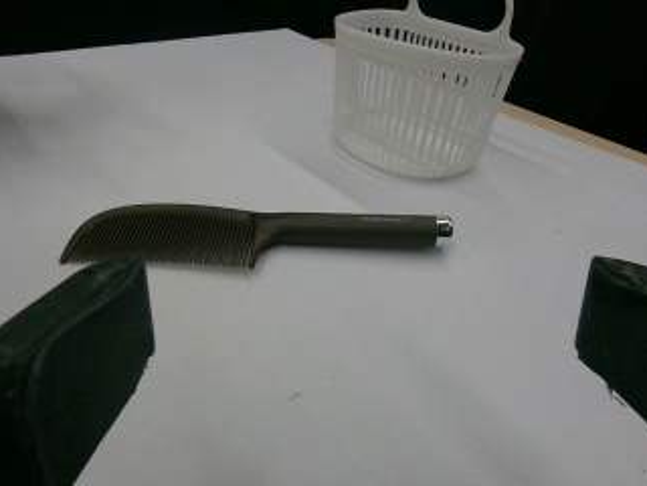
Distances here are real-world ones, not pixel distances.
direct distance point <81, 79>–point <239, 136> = 20.9 cm
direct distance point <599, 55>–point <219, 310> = 180.5 cm
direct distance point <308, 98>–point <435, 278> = 28.3 cm
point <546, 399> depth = 19.2 cm
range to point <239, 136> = 37.7 cm
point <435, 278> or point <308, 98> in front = point <435, 278>
